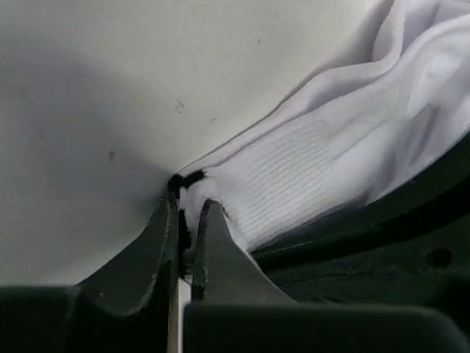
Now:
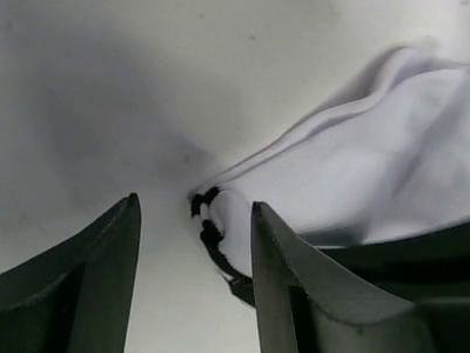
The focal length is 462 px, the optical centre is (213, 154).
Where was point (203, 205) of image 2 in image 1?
moved
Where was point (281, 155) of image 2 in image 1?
[278, 131]
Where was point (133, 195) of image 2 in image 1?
on the gripper
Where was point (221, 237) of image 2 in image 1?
moved
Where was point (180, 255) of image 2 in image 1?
hidden
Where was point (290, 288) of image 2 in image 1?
on the gripper
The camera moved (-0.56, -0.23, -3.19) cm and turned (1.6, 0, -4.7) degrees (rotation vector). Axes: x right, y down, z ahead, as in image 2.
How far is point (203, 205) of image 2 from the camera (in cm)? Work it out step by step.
Same point in image 1: it moved, so can't triangulate
Depth ≈ 19.2 cm
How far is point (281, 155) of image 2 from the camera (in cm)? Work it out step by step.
Same point in image 1: (278, 131)
Lens distortion: small
Corrected for the turn = (278, 131) rotated by (-1.6, 0, 4.7) degrees = (279, 149)
Disparity in y = 149 − 155 = -6 px, too small to triangulate
Depth ≈ 20.0 cm
